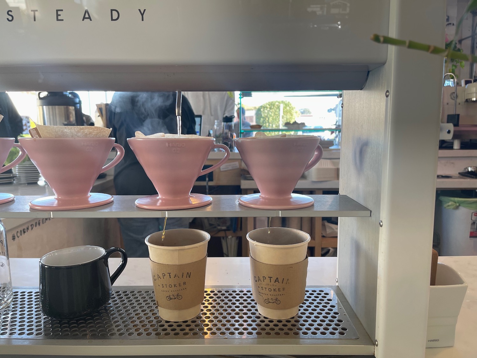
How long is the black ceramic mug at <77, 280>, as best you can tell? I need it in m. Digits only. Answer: 0.135
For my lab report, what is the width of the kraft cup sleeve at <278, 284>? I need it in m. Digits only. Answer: 0.072
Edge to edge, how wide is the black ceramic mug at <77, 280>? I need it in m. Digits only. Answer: 0.096
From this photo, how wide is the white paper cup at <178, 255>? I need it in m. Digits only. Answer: 0.076
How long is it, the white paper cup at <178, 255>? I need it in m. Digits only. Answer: 0.126
